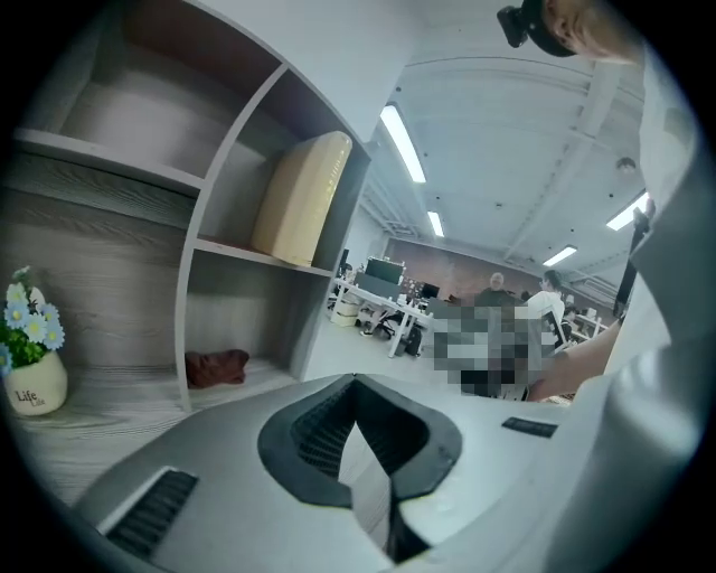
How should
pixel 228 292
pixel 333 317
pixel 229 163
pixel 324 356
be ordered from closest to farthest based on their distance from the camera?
pixel 229 163, pixel 228 292, pixel 324 356, pixel 333 317

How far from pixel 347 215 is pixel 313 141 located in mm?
161

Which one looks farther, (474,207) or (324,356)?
(474,207)

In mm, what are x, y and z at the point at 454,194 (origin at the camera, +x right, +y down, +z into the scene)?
(1754, -1672, 2578)

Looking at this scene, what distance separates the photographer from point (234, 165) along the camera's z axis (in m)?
0.230

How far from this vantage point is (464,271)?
4.290m

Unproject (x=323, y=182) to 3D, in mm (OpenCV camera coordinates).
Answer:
(-51, -157, 230)

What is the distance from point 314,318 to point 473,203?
11.543 ft

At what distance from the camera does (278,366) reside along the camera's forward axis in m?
0.402

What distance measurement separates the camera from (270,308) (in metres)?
0.401

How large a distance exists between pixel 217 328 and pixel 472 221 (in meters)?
4.297

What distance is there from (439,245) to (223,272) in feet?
17.500

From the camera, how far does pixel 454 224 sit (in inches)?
143.65

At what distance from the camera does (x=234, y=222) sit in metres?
0.273

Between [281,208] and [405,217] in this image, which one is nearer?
[281,208]

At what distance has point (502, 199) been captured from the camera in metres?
2.085

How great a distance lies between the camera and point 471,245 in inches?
167.10
